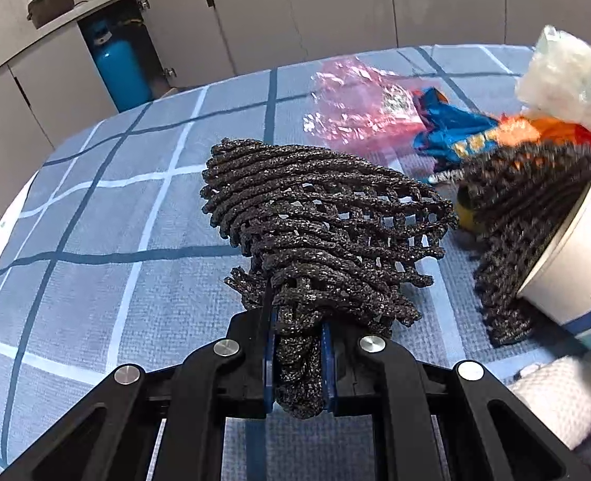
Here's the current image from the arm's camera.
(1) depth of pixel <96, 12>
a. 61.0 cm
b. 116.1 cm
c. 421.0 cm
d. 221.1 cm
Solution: b
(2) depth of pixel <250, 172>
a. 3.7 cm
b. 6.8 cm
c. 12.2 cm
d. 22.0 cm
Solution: c
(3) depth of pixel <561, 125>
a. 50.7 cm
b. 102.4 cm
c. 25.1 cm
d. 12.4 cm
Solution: d
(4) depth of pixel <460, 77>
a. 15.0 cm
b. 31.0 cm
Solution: b
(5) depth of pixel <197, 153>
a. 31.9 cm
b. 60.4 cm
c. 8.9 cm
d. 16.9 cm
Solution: a
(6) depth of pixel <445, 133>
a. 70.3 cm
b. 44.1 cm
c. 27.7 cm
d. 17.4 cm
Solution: d
